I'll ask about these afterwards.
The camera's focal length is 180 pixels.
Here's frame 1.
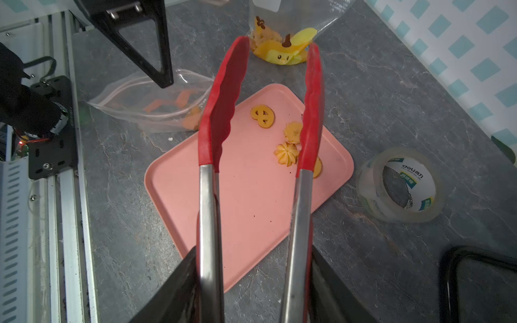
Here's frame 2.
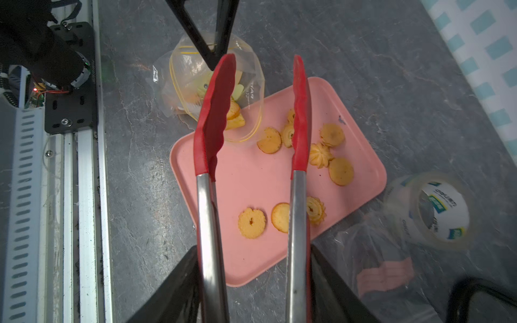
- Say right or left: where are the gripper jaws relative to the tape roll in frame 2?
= left
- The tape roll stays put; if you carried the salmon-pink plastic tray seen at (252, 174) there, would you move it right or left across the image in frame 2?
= right
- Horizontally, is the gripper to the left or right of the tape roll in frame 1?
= left
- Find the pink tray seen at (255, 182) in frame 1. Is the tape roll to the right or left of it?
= right
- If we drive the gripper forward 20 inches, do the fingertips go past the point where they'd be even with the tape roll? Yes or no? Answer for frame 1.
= Yes
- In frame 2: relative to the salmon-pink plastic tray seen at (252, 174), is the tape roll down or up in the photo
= down
